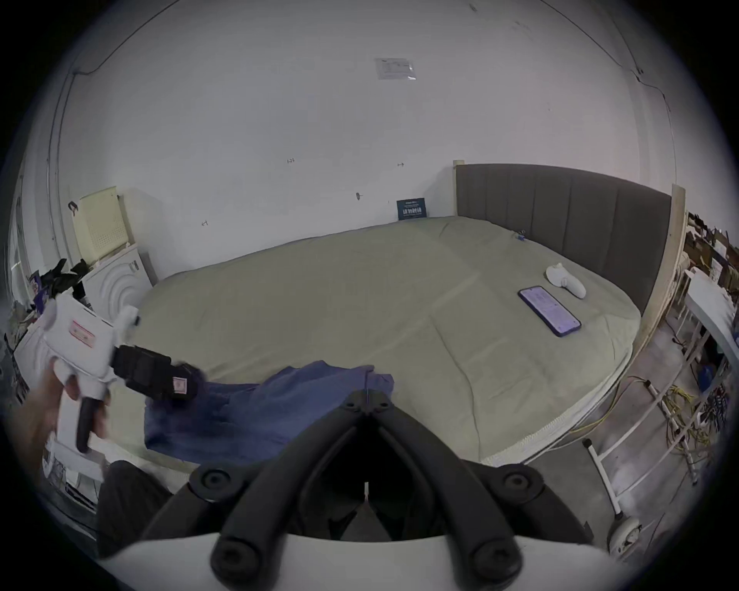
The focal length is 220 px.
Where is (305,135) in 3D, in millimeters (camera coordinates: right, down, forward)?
(-354, -882, 960)

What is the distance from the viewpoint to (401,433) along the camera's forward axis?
0.069 m

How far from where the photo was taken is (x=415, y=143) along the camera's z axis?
1.054 metres

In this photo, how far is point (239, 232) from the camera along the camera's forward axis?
1.153 meters

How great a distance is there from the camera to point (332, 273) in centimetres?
67.7

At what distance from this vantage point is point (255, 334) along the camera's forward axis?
44.4 centimetres

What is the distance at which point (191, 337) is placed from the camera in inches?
18.16

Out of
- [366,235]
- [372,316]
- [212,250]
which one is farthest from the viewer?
[212,250]

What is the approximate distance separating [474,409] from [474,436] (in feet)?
0.133

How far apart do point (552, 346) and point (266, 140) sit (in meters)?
1.466

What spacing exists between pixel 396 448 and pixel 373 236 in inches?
38.94

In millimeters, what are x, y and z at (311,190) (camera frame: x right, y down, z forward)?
(-330, -598, 1118)

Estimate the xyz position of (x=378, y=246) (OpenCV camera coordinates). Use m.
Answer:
(0.034, -0.193, 0.843)

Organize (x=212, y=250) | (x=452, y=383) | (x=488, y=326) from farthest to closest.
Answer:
(x=212, y=250) → (x=488, y=326) → (x=452, y=383)

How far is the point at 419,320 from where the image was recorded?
1.392 ft

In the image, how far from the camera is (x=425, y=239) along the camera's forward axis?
0.837 meters

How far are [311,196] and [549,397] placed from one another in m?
1.299

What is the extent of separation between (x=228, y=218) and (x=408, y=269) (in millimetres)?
1155

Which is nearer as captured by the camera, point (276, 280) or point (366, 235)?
point (276, 280)

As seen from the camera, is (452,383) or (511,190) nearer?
(452,383)

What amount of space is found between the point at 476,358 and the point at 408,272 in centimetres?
33.3

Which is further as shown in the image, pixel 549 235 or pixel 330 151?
pixel 330 151

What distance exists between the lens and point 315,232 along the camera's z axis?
1.233 m
